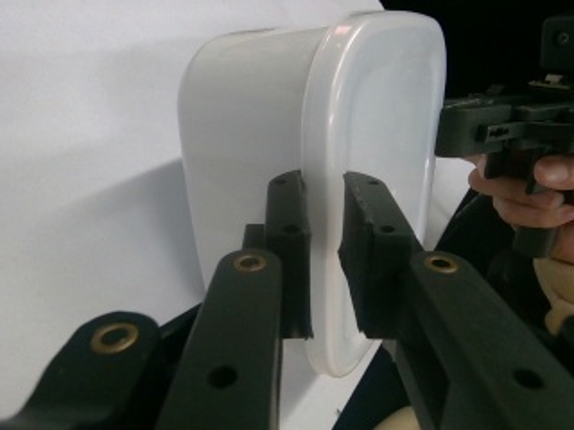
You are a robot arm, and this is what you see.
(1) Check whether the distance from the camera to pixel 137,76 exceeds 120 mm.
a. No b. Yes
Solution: b. Yes
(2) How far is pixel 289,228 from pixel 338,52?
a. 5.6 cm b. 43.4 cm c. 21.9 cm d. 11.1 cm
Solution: a. 5.6 cm
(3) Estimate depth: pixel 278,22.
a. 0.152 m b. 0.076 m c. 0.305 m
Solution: c. 0.305 m
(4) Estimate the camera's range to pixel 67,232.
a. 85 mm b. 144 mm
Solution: b. 144 mm
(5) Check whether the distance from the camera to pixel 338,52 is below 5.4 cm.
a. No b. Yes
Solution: a. No
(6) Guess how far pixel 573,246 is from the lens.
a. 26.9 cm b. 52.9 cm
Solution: a. 26.9 cm
